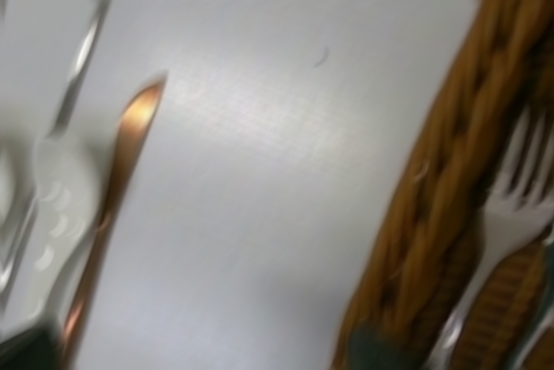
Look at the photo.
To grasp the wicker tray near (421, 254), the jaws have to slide right.
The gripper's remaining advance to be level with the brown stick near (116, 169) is 12.9 cm.
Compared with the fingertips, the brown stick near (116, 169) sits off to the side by 4.6 cm left.
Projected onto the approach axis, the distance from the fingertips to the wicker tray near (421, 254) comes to 3.2 cm.
